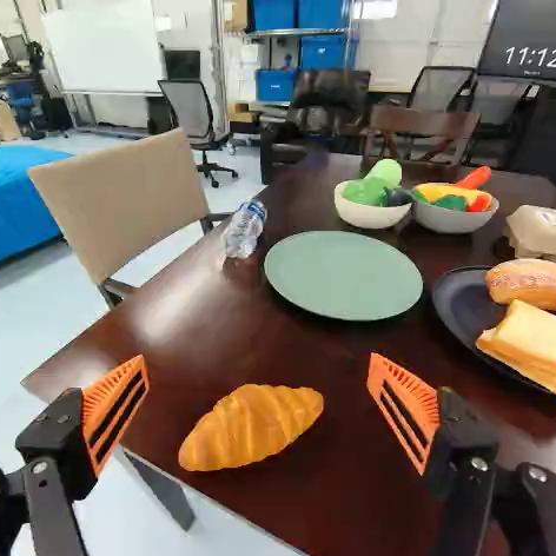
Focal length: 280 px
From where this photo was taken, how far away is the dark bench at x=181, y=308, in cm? 42.5
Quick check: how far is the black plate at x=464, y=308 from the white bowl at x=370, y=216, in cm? 25.6
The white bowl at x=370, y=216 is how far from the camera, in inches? 22.9
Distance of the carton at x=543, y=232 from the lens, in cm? 48.2
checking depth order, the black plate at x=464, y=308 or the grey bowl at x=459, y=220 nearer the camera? black plate
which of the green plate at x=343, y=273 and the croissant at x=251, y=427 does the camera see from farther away green plate
